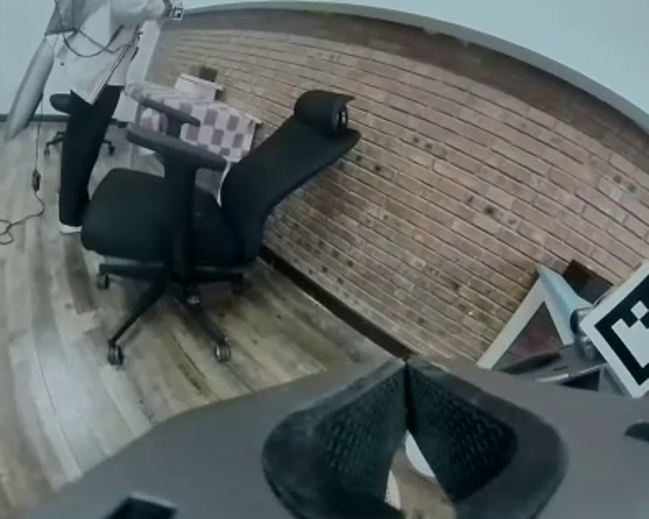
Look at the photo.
1. Estimate depth: the spot at (x=597, y=358). In millimetres, please. No need to be exact. Digits only.
95
2. How far do you reckon the spot at (x=248, y=94) is from the spot at (x=597, y=358) (millimetres)? No need to be exact. Digits only.
1837
3. For this image, determine the depth of the spot at (x=492, y=342). In millimetres, please. No need to be exact. Digits only.
890
4. From the camera's point of view, which is nearer: the spot at (x=227, y=217) or the spot at (x=327, y=143)?
spot at (x=327, y=143)
5. Need the camera-distance difference: the spot at (x=248, y=94) minus the spot at (x=487, y=258). In millimetres, please. No need to be exact. Digits only.
579
6. Can you tell how far the spot at (x=291, y=270) is from the camera (millimetres)? No need to be exact. Digits only.
1455
